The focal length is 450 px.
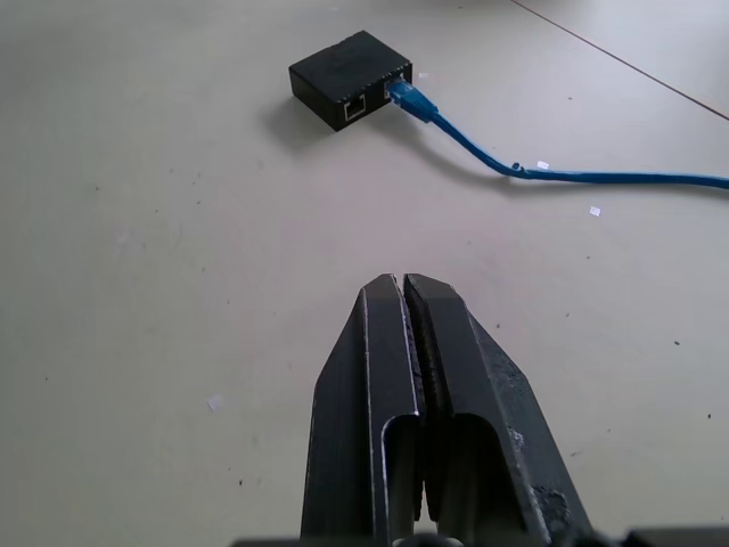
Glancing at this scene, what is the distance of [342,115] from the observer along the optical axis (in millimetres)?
252

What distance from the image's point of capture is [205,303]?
0.20 m

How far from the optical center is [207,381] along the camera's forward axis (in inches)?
7.08

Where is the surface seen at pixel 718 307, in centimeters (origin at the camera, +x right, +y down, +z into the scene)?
(15.0, 1.4, 18.5)

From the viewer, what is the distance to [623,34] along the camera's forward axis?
29.6 cm

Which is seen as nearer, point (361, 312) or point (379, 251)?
point (361, 312)

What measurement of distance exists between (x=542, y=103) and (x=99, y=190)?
254mm

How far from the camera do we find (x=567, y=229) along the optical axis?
0.691ft

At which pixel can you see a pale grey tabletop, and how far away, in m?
[172,343], 0.190 m

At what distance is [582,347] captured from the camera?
179 millimetres

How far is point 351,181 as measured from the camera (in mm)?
236

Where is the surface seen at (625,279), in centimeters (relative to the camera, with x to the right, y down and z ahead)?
(11.7, 0.3, 19.4)

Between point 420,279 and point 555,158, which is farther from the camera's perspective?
point 555,158

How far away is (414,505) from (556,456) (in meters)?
0.02

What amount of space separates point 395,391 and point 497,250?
0.16 meters

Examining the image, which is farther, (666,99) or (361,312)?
(666,99)

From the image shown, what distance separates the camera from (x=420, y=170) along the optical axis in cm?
23.7

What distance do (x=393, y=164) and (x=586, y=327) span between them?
0.405 feet

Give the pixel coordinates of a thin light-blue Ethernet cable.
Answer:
(547, 171)
